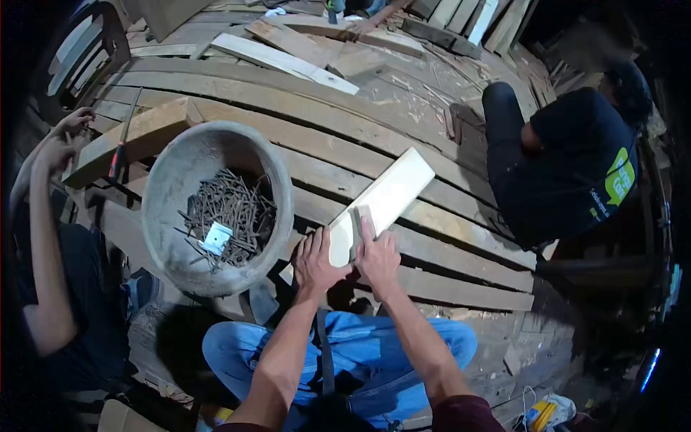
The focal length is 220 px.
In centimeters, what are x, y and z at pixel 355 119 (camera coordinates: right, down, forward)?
(1.3, -26.7, 58.8)

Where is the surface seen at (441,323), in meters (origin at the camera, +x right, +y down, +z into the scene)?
(0.201, 0.242, 0.418)

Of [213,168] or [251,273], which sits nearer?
[251,273]

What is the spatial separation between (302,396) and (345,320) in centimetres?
21.1

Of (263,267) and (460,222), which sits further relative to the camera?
(460,222)

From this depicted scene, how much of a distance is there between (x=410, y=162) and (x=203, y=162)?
0.512 metres

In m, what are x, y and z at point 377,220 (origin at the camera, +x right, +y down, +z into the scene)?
(0.066, 0.014, 0.533)

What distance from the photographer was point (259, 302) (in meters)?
0.396

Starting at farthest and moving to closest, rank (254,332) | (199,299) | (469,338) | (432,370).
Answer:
(199,299) → (469,338) → (254,332) → (432,370)

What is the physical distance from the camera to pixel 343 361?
0.418 meters

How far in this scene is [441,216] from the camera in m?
0.621

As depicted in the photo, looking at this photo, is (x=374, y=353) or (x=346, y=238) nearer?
(x=374, y=353)

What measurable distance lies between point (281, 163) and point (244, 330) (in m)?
0.291

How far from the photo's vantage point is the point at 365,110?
26.45 inches

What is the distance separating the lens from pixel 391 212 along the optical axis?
1.784ft

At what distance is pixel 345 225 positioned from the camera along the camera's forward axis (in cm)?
51.9

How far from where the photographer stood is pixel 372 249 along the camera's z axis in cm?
46.8

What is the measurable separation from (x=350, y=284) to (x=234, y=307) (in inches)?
13.37

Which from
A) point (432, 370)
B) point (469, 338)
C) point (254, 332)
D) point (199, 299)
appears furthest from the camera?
point (199, 299)

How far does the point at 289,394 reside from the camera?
22.6 centimetres

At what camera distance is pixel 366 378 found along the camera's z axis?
43.7 cm

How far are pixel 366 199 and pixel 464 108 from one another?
0.735m

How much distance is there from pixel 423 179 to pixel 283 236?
16.43 inches
